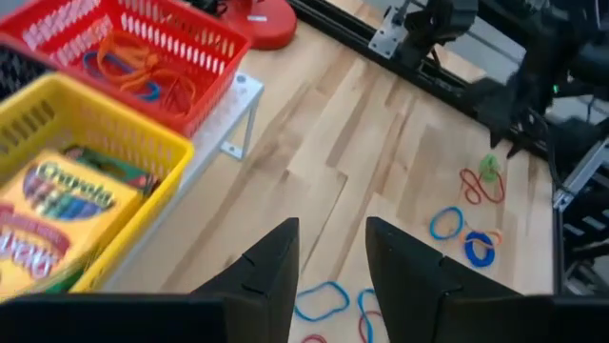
**Question:** Of the two upright gridlines in a rule-of-thirds overlay, which one, left or right, is more distant from the yellow basket at pixel (x=58, y=114)?
(A) right
(B) left
**Answer:** A

**Question:** Using clock directions with 12 straight ahead, is the yellow basket at pixel (x=58, y=114) nearer 3 o'clock or 9 o'clock for someone in front of the camera facing it?
(A) 3 o'clock
(B) 9 o'clock
**Answer:** A

